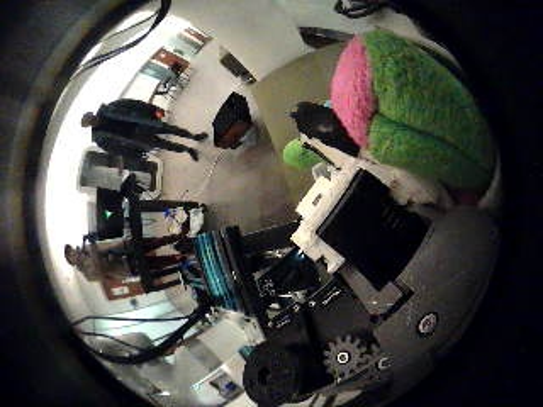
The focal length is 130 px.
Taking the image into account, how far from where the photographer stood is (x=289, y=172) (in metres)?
0.527

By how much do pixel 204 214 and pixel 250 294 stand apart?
151.5cm

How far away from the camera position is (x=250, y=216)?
1.192 meters

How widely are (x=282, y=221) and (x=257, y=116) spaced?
1107 millimetres

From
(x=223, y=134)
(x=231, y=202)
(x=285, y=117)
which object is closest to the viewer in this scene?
(x=285, y=117)

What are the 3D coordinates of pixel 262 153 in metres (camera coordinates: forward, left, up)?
(1.148, 0.060, 0.439)

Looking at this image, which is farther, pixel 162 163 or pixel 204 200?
pixel 162 163

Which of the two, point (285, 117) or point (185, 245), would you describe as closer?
point (285, 117)

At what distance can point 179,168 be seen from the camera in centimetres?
208.7

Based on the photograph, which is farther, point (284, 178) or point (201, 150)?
point (201, 150)

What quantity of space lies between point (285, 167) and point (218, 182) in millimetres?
1133

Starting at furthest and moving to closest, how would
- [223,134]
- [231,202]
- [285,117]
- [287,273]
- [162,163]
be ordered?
[162,163] → [231,202] → [223,134] → [285,117] → [287,273]

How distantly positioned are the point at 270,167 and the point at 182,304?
3697mm

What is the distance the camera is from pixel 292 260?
0.421 meters

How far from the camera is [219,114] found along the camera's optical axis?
103.0cm

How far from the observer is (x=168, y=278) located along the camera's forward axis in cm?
226.2

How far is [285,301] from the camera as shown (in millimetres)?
610

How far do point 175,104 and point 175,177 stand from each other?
3146 mm

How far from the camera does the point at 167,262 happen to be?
123.7cm

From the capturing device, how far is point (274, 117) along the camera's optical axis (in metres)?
0.573

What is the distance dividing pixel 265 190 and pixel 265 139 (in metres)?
0.488

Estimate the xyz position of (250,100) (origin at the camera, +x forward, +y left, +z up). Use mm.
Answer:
(1264, 218, 1183)

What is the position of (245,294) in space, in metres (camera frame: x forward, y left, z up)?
(0.269, 0.058, -0.232)
